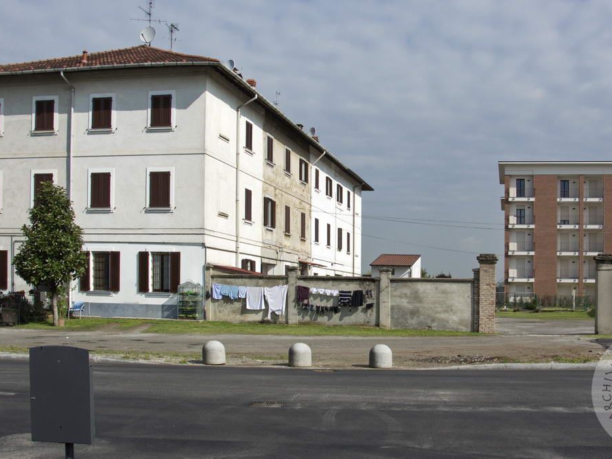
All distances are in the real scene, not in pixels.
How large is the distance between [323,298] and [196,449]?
21.7 m

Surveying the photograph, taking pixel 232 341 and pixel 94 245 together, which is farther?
pixel 94 245

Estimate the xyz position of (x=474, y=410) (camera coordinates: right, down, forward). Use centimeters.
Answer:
(228, 244, 989)

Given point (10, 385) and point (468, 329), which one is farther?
point (468, 329)

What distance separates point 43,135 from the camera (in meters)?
32.3

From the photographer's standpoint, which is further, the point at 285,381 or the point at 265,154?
the point at 265,154

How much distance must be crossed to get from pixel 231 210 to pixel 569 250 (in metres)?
49.3

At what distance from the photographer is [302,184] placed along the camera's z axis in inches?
1735

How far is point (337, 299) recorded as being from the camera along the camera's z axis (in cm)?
2896

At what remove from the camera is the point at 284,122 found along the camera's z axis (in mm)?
39734

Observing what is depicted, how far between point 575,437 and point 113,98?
88.9 feet

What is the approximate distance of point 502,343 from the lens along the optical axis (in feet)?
73.8

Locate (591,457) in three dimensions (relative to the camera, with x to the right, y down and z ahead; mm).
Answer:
(2829, 2254, 7227)

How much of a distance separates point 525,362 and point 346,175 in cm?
3990

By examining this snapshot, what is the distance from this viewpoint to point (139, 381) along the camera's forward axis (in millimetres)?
12642

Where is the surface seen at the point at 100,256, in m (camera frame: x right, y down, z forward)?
(-8.79, 1.14, 31.57)

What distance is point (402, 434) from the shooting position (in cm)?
828

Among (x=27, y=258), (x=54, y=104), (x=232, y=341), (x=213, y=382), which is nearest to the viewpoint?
(x=213, y=382)

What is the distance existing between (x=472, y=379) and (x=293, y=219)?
2935 centimetres

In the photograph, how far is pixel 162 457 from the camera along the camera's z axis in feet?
23.8

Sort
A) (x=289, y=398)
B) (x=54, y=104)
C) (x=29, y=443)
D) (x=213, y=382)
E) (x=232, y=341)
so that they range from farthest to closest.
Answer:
(x=54, y=104), (x=232, y=341), (x=213, y=382), (x=289, y=398), (x=29, y=443)

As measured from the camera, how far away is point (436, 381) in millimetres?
13318

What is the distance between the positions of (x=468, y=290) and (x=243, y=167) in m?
12.4
